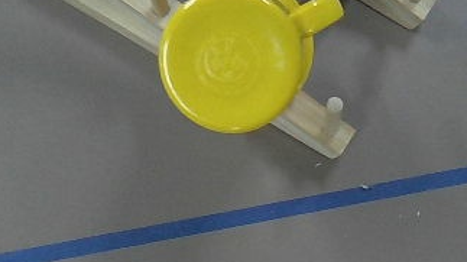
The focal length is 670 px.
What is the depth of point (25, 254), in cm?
38.4
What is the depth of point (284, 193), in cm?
40.1
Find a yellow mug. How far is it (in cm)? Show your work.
Location: (237, 44)
Edges: (178, 10), (304, 80)
Size in pixels = √((304 - 178)² + (80 - 10)²) = 144 px
Real size ≈ 6.5 cm
Distance from the camera = focal length × real size / size in pixels = 670 × 6.5 / 144 = 30.2 cm
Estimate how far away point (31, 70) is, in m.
0.407
